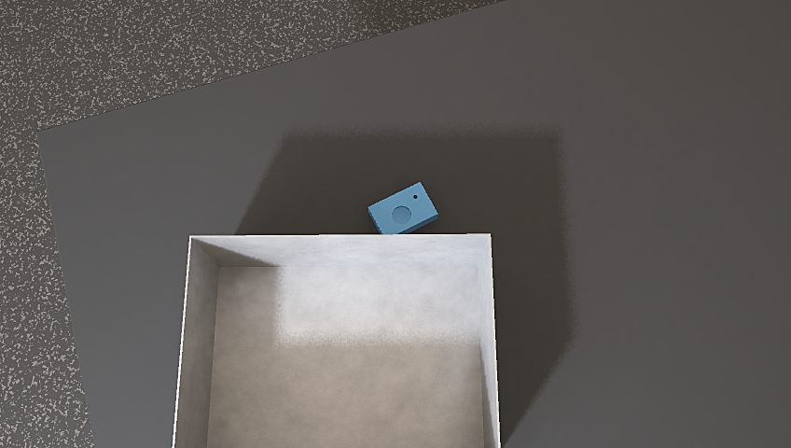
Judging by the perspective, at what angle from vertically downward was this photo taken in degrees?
18
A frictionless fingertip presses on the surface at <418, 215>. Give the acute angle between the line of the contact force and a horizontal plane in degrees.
90
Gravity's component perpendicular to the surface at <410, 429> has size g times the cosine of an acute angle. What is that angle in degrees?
0
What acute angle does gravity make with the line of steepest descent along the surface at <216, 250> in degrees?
0
